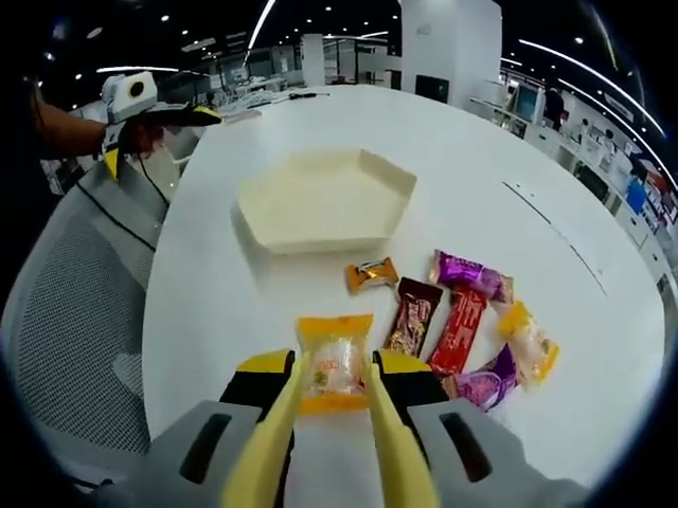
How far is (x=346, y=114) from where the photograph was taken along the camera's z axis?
59.6cm

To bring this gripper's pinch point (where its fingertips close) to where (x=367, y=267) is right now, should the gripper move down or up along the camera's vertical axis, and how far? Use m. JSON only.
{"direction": "up", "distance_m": 0.045}

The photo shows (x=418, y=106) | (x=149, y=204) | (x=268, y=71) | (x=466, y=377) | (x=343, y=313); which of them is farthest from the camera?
(x=268, y=71)

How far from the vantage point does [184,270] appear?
0.209 m

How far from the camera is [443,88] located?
1859 millimetres

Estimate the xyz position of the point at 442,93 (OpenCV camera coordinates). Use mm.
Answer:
(1254, -1917, 1912)

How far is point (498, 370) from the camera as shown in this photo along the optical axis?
114 mm

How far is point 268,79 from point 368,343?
610.2cm

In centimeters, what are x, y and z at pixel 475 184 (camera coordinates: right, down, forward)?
(22.9, -11.7, 30.6)

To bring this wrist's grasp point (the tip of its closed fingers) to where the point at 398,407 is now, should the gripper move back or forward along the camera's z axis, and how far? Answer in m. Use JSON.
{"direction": "back", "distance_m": 0.066}

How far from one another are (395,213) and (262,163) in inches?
10.57

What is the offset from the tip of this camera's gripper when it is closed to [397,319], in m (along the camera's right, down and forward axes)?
(0.034, -0.009, 0.029)

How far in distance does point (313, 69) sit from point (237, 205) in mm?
6537

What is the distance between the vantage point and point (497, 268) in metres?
0.193

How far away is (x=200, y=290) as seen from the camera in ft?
0.627

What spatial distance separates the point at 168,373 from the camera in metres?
0.133

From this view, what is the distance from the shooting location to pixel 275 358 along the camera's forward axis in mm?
92

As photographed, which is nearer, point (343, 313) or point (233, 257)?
point (343, 313)

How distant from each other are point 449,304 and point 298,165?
0.274 m

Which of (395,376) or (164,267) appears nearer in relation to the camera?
(395,376)

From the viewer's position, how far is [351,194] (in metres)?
0.273

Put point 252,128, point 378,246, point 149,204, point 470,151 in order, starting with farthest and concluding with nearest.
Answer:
point 252,128 → point 470,151 → point 149,204 → point 378,246

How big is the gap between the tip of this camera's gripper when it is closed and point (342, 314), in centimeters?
4.6

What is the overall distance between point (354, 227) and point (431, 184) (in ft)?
0.521

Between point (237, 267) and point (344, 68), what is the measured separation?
694.7cm

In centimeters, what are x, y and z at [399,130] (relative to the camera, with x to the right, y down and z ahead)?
(15.8, -31.0, 47.9)

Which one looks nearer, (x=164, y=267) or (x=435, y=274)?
(x=435, y=274)
